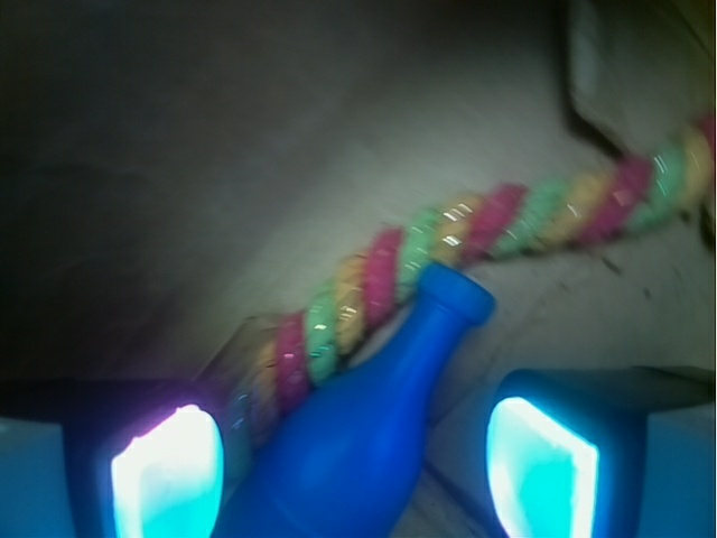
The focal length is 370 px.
| the surface at (462, 442) camera distance (cm) | 10.0 |
| Distance (the surface at (462, 442), the surface at (365, 263)) (cm) | 5.6 |
| 3D distance between the surface at (517, 212) and the surface at (319, 392) (cm) | 6.4 |
